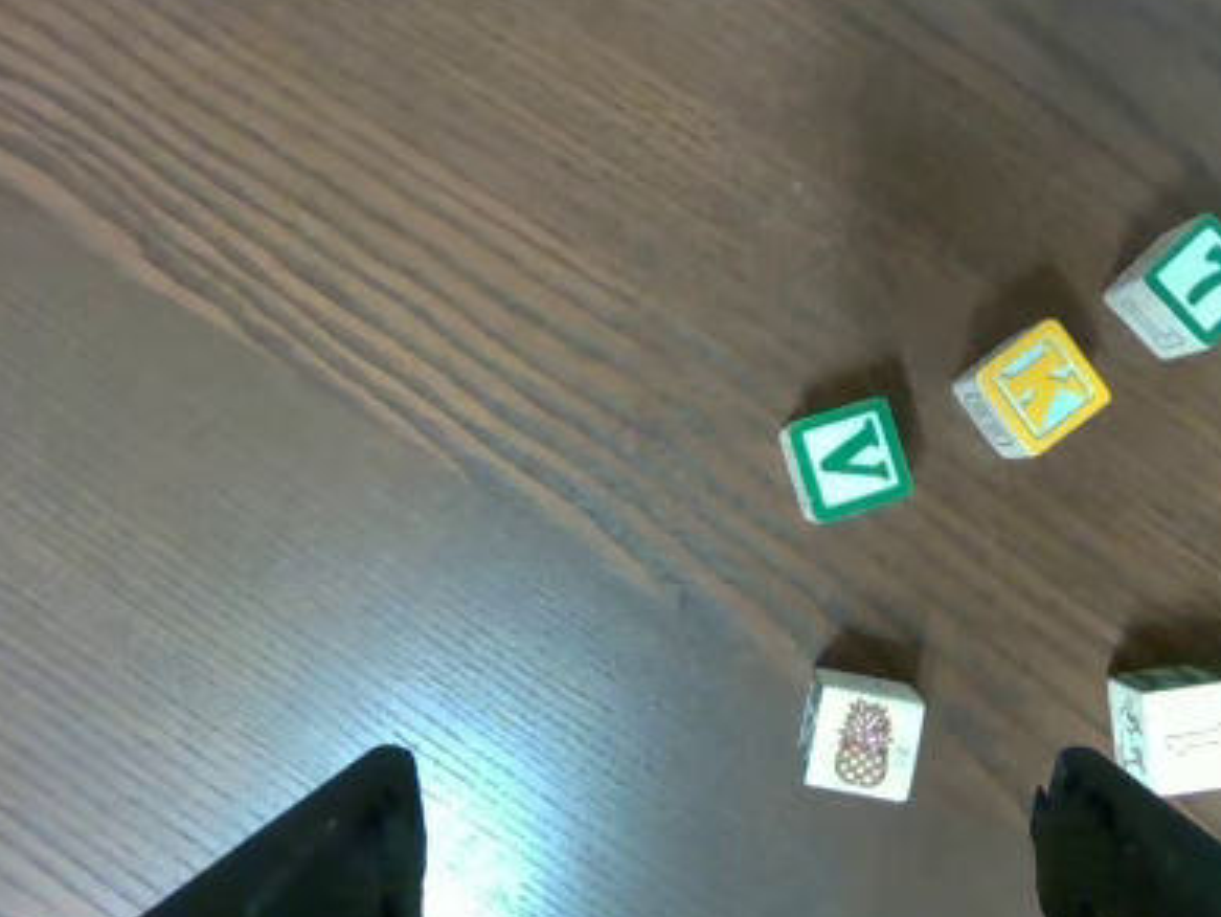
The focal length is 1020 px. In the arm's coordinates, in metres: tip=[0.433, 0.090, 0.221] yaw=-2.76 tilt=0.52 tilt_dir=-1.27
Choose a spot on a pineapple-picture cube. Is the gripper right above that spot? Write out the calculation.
Pineapple-picture cube: at (864, 711)
Going straight down, the gripper lands at: (682, 599)
Offset right in the picture ≈ 0.052 m
Offset up in the picture ≈ -0.028 m
Picture right, in the arm's axes = (cos(yaw), sin(yaw)) = (cos(-2.76), sin(-2.76)) = (-0.928, -0.372)
Picture up, in the arm's axes = (-sin(yaw), cos(yaw)) = (0.372, -0.928)
Move = offset right × picture right + offset up × picture up = 0.052 × (-0.928, -0.372) + (-0.028) × (0.372, -0.928) = (-0.059, 0.007) m
New position = tip + move = (0.433, 0.090) + (-0.059, 0.007) = (0.374, 0.097) m
Distance to move = √((-0.059)² + 0.007²) = 0.059 m
Lined up (within 0.02 m)? 0.059 ≥ 0.02, so no
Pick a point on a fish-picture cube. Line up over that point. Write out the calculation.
Fish-picture cube: at (1194, 284)
Going straight down, the gripper lands at: (682, 599)
Offset right in the picture ≈ 0.149 m
Offset up in the picture ≈ 0.097 m
Picture right, in the arm's axes = (cos(yaw), sin(yaw)) = (cos(-2.76), sin(-2.76)) = (-0.928, -0.372)
Picture up, in the arm's axes = (-sin(yaw), cos(yaw)) = (0.372, -0.928)
Move = offset right × picture right + offset up × picture up = 0.149 × (-0.928, -0.372) + 0.097 × (0.372, -0.928) = (-0.102, -0.145) m
New position = tip + move = (0.433, 0.090) + (-0.102, -0.145) = (0.331, -0.055) m
Distance to move = √((-0.102)² + (-0.145)²) = 0.177 m
Already lined up (within 0.02 m)? 0.177 ≥ 0.02, so no
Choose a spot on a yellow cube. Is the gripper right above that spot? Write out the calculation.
Yellow cube: at (1034, 394)
Going straight down, the gripper lands at: (682, 599)
Offset right in the picture ≈ 0.101 m
Offset up in the picture ≈ 0.064 m
Picture right, in the arm's axes = (cos(yaw), sin(yaw)) = (cos(-2.76), sin(-2.76)) = (-0.928, -0.372)
Picture up, in the arm's axes = (-sin(yaw), cos(yaw)) = (0.372, -0.928)
Move = offset right × picture right + offset up × picture up = 0.101 × (-0.928, -0.372) + 0.064 × (0.372, -0.928) = (-0.070, -0.097) m
New position = tip + move = (0.433, 0.090) + (-0.070, -0.097) = (0.363, -0.007) m
Distance to move = √((-0.070)² + (-0.097)²) = 0.120 m
Lined up (within 0.02 m)? 0.120 ≥ 0.02, so no
